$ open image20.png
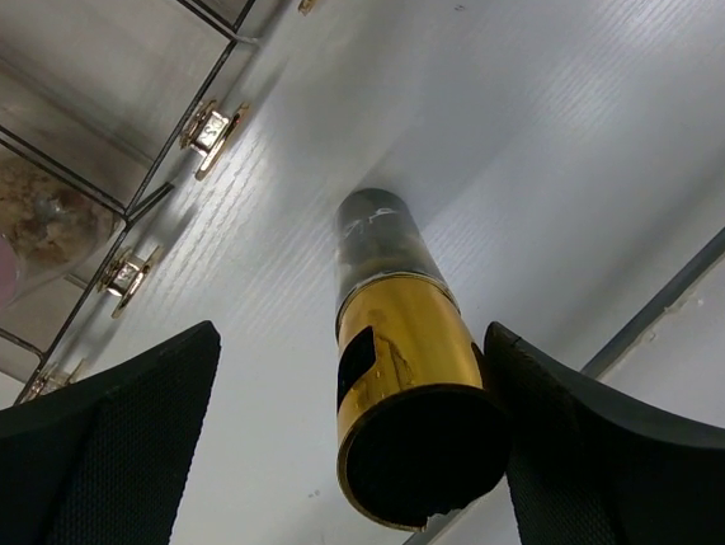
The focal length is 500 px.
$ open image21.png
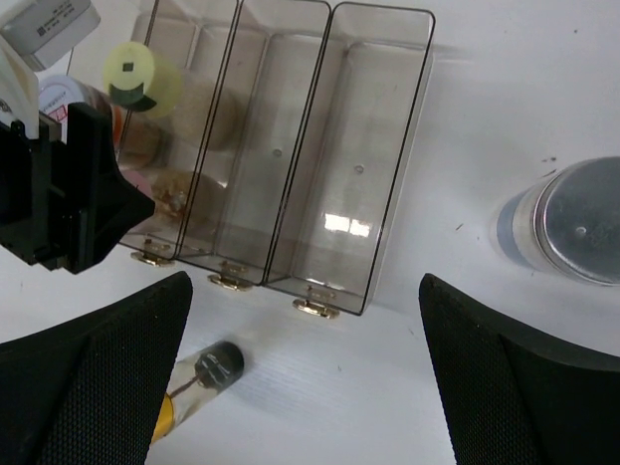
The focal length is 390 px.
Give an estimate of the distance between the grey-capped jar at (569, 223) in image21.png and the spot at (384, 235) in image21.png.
Approximately 177 mm

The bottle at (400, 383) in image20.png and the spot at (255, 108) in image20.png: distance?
Approximately 178 mm

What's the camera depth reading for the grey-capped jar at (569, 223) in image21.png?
Approximately 170 mm

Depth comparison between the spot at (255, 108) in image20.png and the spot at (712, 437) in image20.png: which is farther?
The spot at (255, 108) in image20.png

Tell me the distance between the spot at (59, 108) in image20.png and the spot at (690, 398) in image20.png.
Approximately 402 mm

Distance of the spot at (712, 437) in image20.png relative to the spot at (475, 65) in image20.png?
Approximately 211 mm

